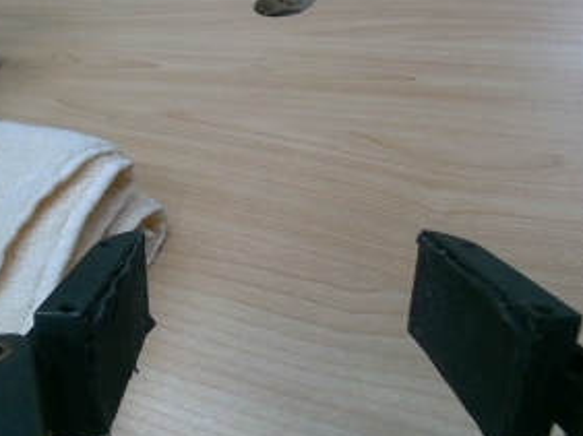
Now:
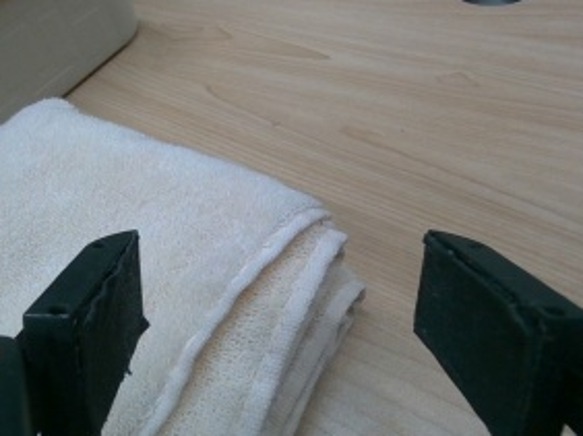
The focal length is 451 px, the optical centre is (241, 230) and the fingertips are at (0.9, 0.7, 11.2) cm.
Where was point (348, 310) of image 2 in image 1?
[146, 224]
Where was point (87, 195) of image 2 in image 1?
out of view
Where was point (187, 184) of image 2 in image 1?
[7, 143]
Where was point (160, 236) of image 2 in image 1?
out of view
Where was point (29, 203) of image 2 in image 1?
out of view
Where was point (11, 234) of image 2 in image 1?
out of view
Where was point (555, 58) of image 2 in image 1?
[323, 46]
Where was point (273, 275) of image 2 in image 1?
[69, 190]
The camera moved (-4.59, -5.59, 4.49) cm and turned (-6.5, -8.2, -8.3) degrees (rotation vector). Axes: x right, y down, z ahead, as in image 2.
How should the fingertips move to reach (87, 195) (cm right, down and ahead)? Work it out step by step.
Match in image 1: out of view, so can't triangulate
Estimated depth: about 15.6 cm
Right of the camera = (x - centre x) * depth / focal length = (87 - 241) * 15.6 / 451 = -5.3 cm
Down from the camera = (y - centre y) * depth / focal length = (195 - 230) * 15.6 / 451 = -1.2 cm
Offset = (right, down, depth) - fingertips = (-5.3, -1.2, 15.6) - (0.9, 0.7, 11.2) = (-6.2, -1.9, 4.4) cm
Between the fingers? no
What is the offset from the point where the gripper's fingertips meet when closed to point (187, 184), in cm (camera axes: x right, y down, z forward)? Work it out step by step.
Match in image 1: (7, 143)
Lens distortion: small
Corrected for the turn = (7, 143) rotated by (6.5, 8.2, 8.3) degrees = (95, 68)
Shift in y = 68 - 184 = -116 px
Pixels from centre = 68 - 230 = -162 px
Depth = (focal length * move down - pixels from centre * move ahead) / shift = (451 * (-5.59) - (-162) * 4.49) / (-116) = (-2521.09 - (-727.38)) / (-116) = -1793.71 / (-116) = 15.5 cm
Right of the camera = (x - centre x) * depth / focal length = (187 - 241) * 15.5 / 451 = -1.9 cm
Down from the camera = (y - centre y) * depth / focal length = (184 - 230) * 15.5 / 451 = -1.6 cm
Offset = (right, down, depth) - fingertips = (-1.9, -1.6, 15.5) - (0.9, 0.7, 11.2) = (-2.8, -2.3, 4.3) cm
Between the fingers? no
